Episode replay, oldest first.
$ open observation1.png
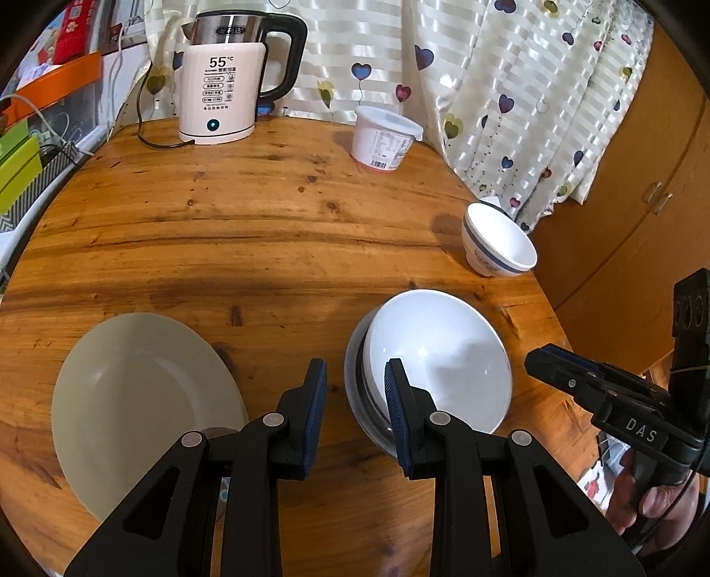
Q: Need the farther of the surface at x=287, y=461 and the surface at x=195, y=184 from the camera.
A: surface at x=195, y=184
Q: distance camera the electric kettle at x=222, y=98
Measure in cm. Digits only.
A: 29.9
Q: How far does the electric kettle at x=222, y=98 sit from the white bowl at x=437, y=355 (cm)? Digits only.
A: 44.8
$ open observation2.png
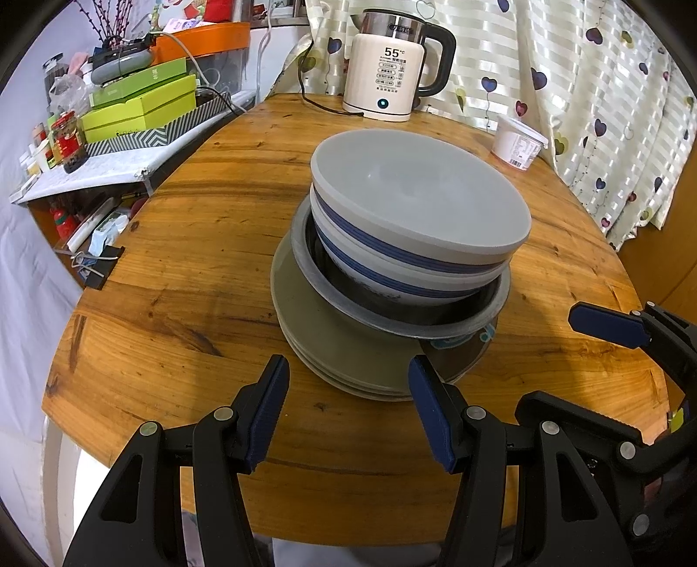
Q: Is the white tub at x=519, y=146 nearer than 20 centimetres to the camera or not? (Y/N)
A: N
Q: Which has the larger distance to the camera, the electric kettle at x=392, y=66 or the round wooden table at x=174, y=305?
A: electric kettle
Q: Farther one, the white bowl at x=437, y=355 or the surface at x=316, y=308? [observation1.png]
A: surface at x=316, y=308
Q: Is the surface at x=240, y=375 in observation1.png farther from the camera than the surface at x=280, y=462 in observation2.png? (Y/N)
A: Y
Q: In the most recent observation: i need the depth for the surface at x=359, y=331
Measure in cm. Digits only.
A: 13.9
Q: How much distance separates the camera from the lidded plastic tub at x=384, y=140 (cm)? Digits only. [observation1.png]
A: 37.1
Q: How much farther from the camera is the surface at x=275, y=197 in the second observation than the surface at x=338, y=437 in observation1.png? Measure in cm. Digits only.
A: 7.7
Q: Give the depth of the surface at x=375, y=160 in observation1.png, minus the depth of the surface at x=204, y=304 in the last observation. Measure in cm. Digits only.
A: 23.2
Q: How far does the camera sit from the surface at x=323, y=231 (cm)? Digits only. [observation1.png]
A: 29.2
